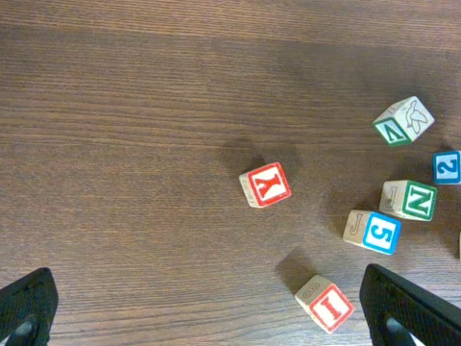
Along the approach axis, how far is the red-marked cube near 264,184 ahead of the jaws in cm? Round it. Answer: ~15cm
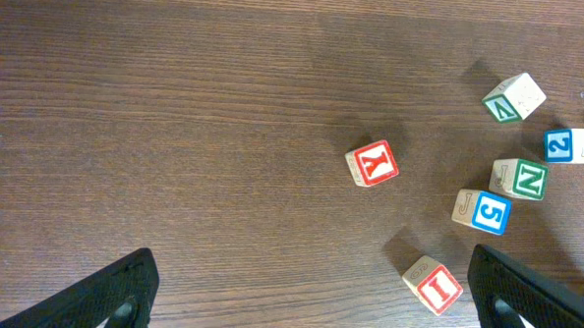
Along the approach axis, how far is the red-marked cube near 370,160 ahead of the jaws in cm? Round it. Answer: ~15cm
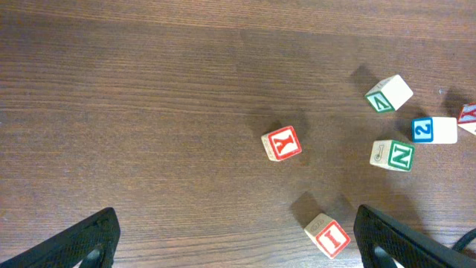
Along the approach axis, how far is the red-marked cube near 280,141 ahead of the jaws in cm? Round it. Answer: ~15cm
